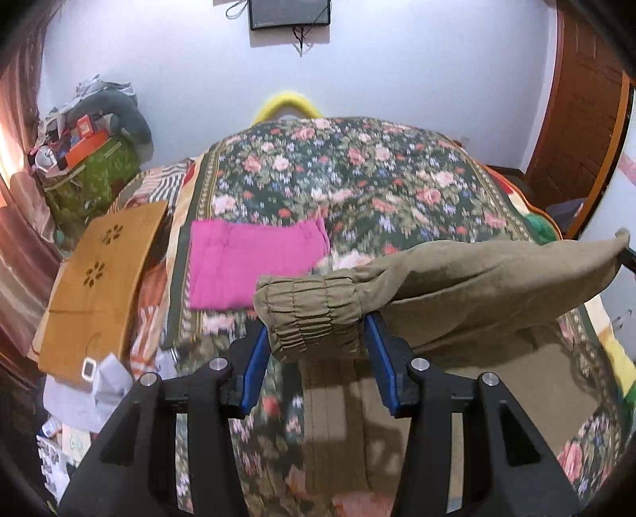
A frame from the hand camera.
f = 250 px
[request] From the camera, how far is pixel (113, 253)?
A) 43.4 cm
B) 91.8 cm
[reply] A) 43.4 cm
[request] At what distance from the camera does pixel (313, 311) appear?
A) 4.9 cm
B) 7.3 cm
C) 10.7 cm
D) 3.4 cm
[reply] C) 10.7 cm
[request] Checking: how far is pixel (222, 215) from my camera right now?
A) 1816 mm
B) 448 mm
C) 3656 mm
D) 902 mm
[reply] B) 448 mm
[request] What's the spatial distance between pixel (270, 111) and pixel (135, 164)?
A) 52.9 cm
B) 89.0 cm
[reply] B) 89.0 cm
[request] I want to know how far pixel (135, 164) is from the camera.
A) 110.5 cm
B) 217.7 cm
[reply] A) 110.5 cm
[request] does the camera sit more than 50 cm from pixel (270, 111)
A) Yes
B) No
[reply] A) Yes
